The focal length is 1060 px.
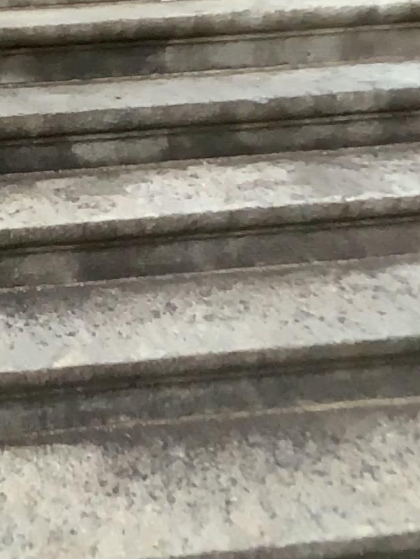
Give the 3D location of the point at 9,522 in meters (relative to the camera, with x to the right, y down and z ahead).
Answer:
(-0.28, 0.34, 1.49)

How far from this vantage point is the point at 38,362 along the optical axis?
1707 mm

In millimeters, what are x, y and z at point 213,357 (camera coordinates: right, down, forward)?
(5, 127, 1739)

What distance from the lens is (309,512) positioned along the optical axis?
4.98 ft

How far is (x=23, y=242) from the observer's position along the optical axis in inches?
80.5

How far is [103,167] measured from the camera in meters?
2.15

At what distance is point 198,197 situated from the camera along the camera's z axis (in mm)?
2043

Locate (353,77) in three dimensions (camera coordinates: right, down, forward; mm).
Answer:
(308, -434, 2284)

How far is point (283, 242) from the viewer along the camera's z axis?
2.09 m

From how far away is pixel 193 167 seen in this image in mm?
2158

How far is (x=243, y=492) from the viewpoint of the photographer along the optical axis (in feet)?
5.14

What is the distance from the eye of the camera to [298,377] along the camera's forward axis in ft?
5.91
